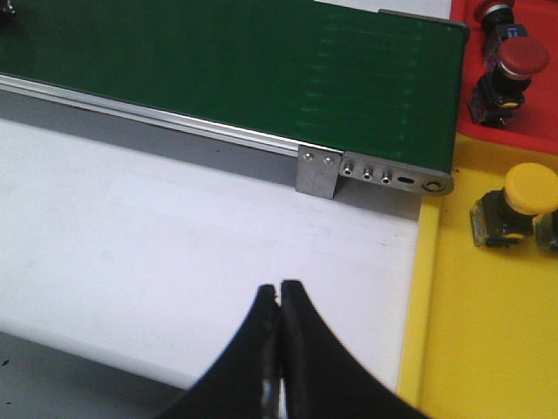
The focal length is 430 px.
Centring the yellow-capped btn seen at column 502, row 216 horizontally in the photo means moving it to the left.
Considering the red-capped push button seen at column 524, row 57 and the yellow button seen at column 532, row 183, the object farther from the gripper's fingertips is the red-capped push button.
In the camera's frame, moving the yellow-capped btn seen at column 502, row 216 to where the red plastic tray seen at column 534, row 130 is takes 7.4 cm to the right, 7.6 cm up and 8.6 cm forward.
